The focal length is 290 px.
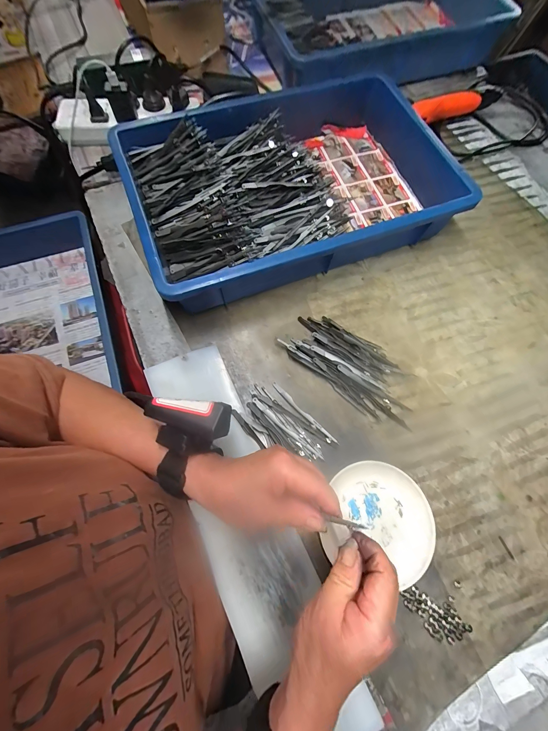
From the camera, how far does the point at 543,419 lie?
35.9 centimetres

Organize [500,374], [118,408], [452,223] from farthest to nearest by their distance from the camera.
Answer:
[452,223] > [500,374] > [118,408]

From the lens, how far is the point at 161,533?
0.768 feet

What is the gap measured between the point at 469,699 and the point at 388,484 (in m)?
0.195

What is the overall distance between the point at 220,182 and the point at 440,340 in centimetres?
35.3

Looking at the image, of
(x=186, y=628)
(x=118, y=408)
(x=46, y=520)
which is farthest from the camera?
(x=118, y=408)

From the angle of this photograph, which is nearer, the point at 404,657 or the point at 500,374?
the point at 404,657

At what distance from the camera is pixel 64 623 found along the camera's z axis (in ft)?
0.498

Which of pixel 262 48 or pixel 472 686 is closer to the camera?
pixel 472 686

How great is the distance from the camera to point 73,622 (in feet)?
0.508

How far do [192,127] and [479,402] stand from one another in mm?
508

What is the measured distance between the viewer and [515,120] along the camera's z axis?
1.773 feet

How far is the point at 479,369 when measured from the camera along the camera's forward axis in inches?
14.90

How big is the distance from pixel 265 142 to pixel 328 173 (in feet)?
0.388

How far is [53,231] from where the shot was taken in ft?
1.834

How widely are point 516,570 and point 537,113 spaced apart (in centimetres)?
77.9

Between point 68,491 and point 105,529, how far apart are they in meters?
0.035

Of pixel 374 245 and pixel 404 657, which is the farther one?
pixel 374 245

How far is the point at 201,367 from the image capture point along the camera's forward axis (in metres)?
0.354

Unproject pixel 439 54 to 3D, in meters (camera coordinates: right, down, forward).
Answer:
(0.314, -0.590, 0.545)

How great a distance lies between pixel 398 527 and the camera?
307mm

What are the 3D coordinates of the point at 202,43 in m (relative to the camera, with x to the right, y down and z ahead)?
(-0.126, -0.568, 0.506)

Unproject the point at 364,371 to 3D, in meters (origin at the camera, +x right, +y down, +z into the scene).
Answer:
(0.110, 0.007, 0.348)
